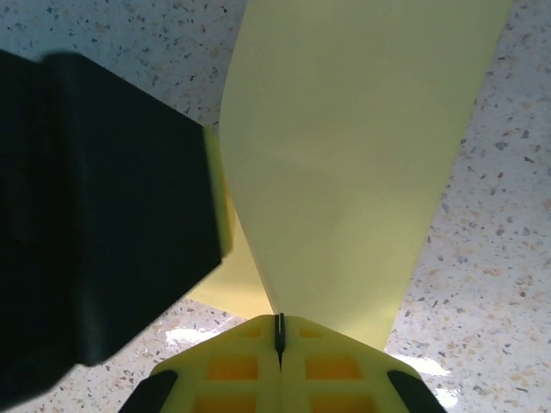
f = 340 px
nearer the camera, the paper at 353,146 or the blurred black block at 104,224 = blurred black block
larger camera distance the point at 23,112 or the table at 491,242 = table at 491,242
depth reading for the point at 182,93 (cm) = 14.9
measured depth of the point at 517,326 (cm) = 13.7
the point at 318,256 compared to the point at 364,360, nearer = point at 364,360
depth of the point at 284,123 (cm) = 14.3
camera-to-point at 50,62 distance (cm) = 6.3
